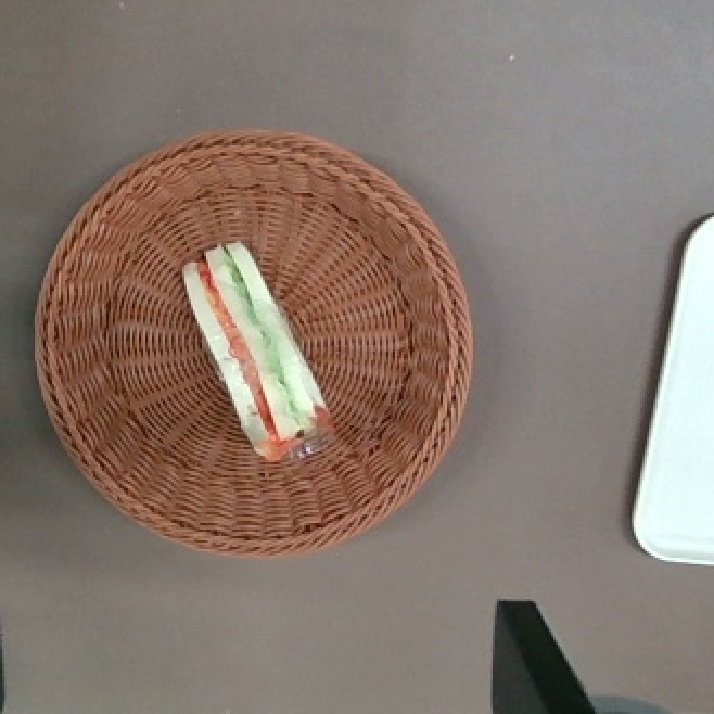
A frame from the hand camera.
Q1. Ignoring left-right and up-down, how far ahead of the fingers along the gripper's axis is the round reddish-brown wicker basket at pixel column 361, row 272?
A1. 0.44 m

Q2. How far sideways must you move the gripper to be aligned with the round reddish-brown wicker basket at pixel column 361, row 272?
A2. right: 0.05 m

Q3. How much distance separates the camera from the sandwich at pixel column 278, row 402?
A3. 0.51 m

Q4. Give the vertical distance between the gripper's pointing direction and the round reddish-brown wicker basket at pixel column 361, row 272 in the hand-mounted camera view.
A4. up: 0.03 m

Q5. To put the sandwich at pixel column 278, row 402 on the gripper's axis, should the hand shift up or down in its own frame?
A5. down

